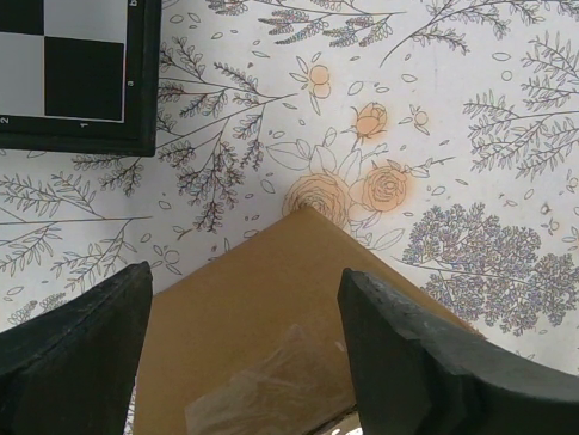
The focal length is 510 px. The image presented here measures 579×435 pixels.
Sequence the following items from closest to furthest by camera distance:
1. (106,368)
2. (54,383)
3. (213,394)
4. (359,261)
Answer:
1. (54,383)
2. (106,368)
3. (213,394)
4. (359,261)

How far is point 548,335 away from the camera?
1.152 feet

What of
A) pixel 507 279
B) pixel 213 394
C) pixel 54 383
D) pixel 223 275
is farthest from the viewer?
pixel 507 279

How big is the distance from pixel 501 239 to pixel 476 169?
4.9cm

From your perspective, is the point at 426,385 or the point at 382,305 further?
the point at 382,305

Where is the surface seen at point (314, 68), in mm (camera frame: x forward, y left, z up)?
(273, -13, 78)

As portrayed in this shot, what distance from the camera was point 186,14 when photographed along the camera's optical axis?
0.825 ft

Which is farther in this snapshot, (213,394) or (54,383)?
(213,394)

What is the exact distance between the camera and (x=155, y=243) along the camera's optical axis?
27.5 cm

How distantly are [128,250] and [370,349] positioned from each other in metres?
0.188

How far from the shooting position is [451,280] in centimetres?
32.3

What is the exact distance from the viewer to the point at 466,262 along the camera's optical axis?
323 millimetres

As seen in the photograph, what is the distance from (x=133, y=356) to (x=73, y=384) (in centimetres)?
4.6

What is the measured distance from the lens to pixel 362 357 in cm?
12.6

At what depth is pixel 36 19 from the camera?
0.716ft

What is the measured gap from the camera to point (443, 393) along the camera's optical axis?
7.5 centimetres

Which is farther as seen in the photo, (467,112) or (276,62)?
(467,112)

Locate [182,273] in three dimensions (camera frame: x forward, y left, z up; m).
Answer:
(0.282, 0.060, -0.031)

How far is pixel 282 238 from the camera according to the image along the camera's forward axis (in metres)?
0.266

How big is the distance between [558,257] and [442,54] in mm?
152

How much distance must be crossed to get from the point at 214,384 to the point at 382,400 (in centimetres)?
7.7

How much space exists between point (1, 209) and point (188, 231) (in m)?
0.096

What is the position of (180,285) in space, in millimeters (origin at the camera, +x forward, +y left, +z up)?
(272, 59, -36)
